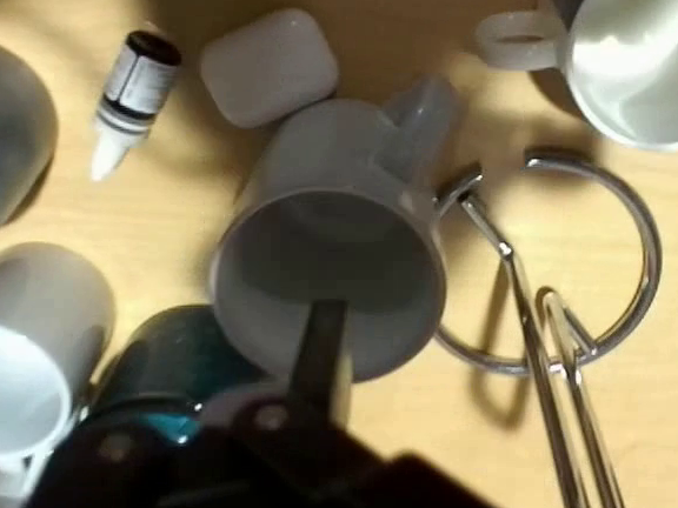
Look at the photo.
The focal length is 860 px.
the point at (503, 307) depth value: 47 cm
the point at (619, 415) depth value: 50 cm
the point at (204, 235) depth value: 46 cm
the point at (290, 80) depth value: 40 cm
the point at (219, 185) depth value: 44 cm
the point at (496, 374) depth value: 49 cm
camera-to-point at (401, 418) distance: 51 cm
